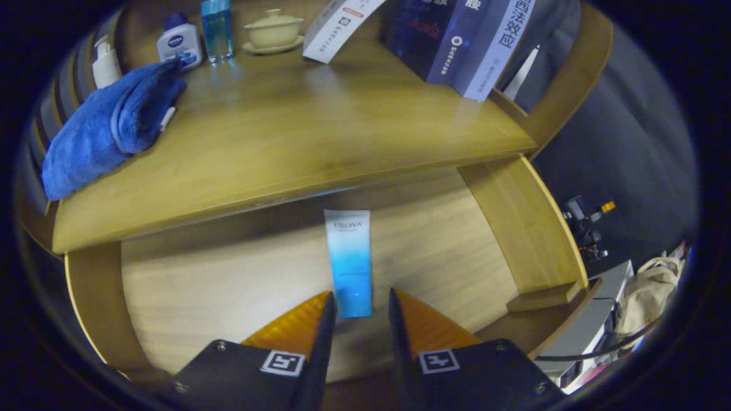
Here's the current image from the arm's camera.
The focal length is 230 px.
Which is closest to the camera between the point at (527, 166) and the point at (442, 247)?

Looks like the point at (527, 166).

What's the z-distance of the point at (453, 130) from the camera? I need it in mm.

Somewhere near 177 millimetres.

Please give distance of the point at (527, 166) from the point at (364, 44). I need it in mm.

The distance is about 297 millimetres.

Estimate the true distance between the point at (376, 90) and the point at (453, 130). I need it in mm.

approx 84 millimetres

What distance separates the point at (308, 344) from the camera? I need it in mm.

83 millimetres, roughly.

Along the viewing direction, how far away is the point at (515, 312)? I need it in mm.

200 millimetres from the camera.

